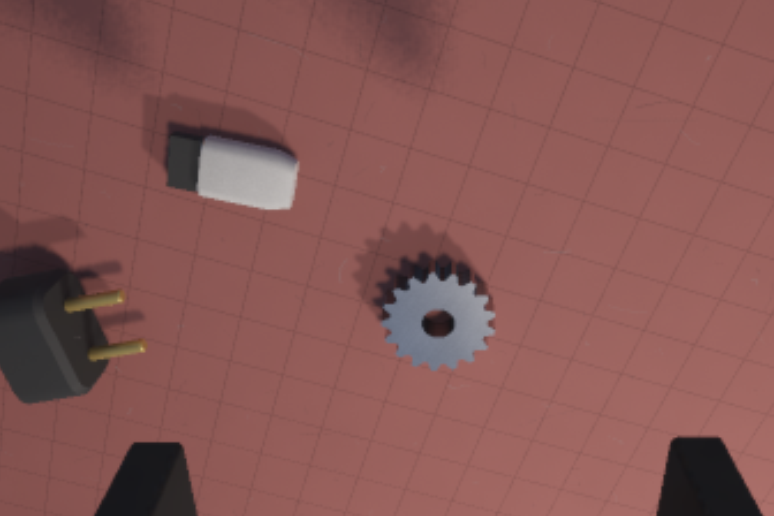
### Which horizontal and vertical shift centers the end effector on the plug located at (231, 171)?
5.8 cm to the left, then 0.5 cm up.

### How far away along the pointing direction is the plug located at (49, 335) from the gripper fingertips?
10.4 cm.

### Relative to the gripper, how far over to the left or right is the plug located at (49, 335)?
11.6 cm to the left.

